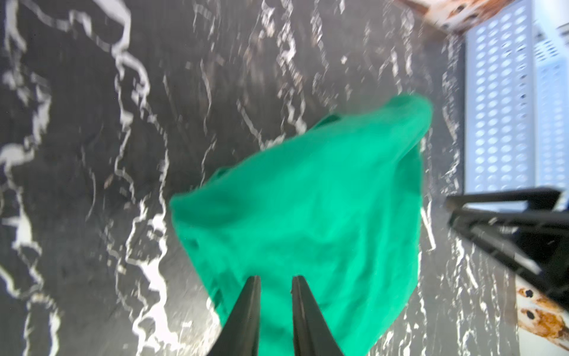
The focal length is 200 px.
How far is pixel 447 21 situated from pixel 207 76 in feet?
1.348

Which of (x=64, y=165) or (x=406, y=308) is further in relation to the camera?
(x=406, y=308)

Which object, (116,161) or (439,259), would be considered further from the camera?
(439,259)

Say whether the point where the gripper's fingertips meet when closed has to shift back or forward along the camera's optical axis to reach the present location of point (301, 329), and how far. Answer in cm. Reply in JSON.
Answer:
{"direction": "back", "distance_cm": 2.7}

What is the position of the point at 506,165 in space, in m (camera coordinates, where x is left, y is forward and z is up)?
(-0.346, 0.301, 0.012)

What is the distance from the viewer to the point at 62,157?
0.378ft

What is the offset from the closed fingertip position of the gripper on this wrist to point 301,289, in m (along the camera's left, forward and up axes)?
(-0.009, -0.013, 0.006)

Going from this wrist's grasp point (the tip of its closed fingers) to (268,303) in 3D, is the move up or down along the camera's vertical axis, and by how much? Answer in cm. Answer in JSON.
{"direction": "down", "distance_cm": 4.7}

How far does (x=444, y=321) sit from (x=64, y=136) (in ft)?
1.575

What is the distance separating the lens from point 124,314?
0.126 metres

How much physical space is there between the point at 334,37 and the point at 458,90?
0.931 ft

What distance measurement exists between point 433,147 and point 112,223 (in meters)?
0.382

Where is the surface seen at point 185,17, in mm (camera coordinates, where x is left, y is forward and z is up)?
(69, 147, 108)

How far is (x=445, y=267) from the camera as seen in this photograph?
12.20 inches

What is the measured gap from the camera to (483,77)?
0.336m

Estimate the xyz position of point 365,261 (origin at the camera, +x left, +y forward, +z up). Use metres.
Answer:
(-0.085, 0.194, -0.080)

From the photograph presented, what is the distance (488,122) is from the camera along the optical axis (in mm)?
326

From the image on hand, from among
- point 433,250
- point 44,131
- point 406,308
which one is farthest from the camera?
point 433,250

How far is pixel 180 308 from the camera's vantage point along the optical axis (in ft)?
0.461

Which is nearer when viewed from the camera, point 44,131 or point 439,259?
point 44,131

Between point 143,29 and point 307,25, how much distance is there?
14.2 centimetres

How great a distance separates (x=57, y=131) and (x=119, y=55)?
0.186 ft

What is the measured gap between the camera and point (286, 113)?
0.182 meters

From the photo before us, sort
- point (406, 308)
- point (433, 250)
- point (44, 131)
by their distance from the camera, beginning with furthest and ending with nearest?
point (433, 250) > point (406, 308) > point (44, 131)

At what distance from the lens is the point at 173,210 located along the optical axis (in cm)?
13.7

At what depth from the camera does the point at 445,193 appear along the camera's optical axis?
0.312 metres

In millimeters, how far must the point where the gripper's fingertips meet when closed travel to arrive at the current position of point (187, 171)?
98
